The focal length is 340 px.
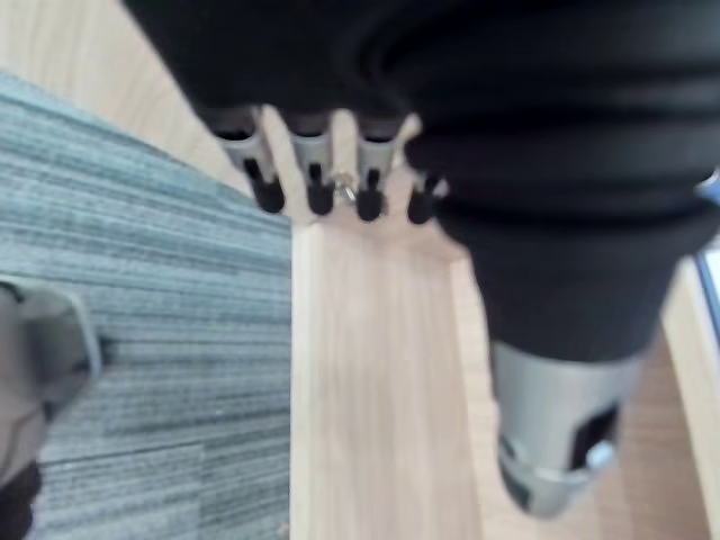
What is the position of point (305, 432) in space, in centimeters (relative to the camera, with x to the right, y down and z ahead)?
(-8.7, 21.0, 46.3)

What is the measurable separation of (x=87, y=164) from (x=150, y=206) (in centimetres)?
7.5

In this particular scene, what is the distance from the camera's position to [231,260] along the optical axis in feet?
1.588

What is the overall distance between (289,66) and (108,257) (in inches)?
17.09

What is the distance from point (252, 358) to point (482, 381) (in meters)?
0.419

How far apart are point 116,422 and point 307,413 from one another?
215 millimetres

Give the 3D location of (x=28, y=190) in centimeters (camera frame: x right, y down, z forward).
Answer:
(-35.8, -9.1, 35.5)

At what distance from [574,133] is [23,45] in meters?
0.448

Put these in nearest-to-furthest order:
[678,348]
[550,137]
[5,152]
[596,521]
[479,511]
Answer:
[550,137], [678,348], [5,152], [596,521], [479,511]

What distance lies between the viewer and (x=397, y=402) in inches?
21.34

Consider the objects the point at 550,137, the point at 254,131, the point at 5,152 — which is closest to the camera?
the point at 550,137

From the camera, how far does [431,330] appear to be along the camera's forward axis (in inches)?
24.99

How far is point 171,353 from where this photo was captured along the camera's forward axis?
408 millimetres

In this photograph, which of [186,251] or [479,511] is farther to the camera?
[479,511]

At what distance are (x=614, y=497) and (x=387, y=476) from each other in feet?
1.043

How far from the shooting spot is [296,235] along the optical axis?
0.553 m

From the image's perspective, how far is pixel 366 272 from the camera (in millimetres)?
558

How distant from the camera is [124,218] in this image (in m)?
0.408

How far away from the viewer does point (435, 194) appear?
11.5 centimetres

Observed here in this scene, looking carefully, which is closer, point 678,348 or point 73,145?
point 678,348

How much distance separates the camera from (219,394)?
43.4cm

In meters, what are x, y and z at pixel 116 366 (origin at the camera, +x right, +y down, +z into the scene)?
(-0.275, 0.096, 0.371)

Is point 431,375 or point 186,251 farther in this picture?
point 431,375
